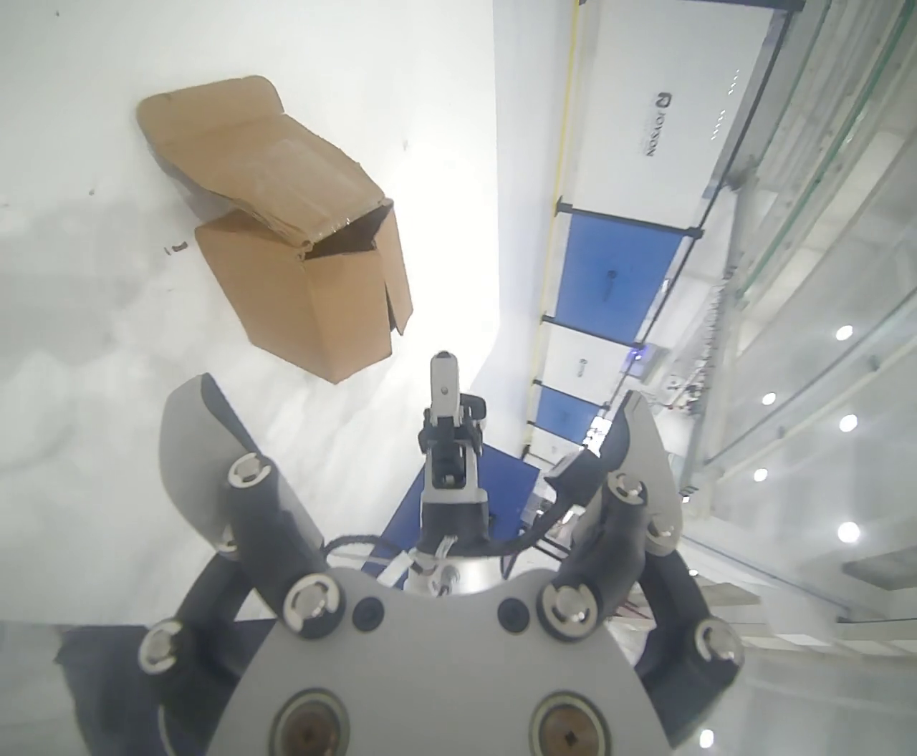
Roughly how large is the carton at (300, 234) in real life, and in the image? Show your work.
Real size ≈ 16.4 cm
Edge pixels: (221, 81), (368, 364)
Size in pixels = √((368 − 221)² + (364 − 81)²) = 319 px
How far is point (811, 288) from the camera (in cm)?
406.9
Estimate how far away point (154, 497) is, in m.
0.21
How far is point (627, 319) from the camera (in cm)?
353.3
